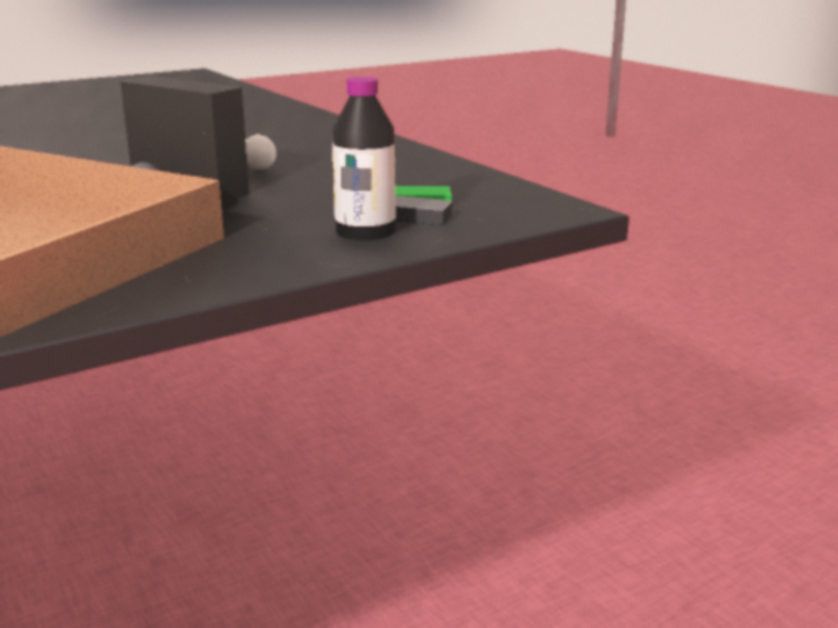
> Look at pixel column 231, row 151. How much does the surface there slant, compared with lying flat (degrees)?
90
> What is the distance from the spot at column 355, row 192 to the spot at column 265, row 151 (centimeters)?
28.5
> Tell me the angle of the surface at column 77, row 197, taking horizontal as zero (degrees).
90
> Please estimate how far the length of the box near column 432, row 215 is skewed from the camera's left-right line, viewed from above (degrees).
18
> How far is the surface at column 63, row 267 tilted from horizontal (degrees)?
90
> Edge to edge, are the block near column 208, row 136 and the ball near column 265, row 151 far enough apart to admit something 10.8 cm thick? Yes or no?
No
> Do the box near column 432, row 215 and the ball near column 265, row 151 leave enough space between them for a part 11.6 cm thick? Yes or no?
Yes
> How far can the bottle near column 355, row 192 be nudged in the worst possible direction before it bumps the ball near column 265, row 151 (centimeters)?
23.1
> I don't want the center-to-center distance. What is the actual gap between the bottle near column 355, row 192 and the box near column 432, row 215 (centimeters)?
1.0
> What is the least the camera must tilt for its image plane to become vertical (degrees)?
23
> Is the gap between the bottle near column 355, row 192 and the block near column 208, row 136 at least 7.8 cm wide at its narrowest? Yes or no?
Yes
